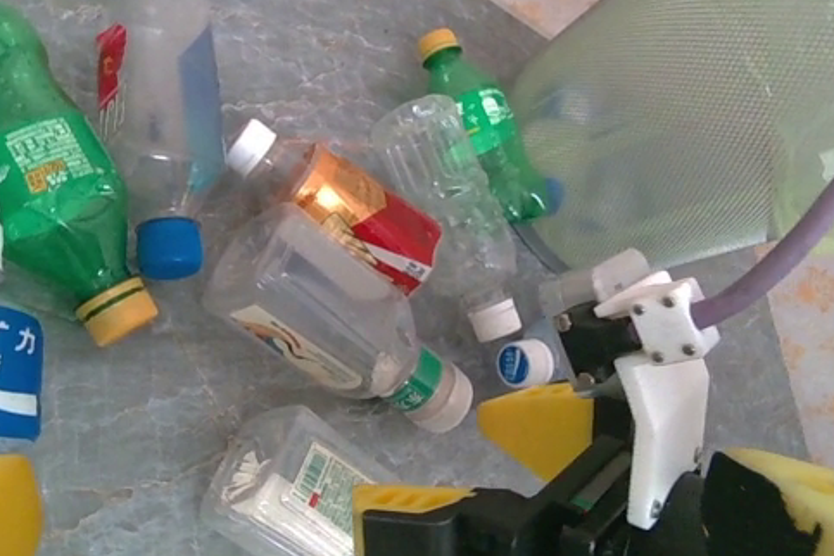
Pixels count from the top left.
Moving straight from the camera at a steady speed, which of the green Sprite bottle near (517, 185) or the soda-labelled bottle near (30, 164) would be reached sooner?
the soda-labelled bottle
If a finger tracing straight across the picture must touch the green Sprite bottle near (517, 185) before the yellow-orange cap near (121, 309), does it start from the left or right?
right
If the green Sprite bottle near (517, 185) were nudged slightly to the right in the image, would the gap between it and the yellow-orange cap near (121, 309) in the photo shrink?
no
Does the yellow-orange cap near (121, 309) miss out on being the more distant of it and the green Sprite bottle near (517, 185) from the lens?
yes
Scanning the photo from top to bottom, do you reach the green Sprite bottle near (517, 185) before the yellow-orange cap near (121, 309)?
yes
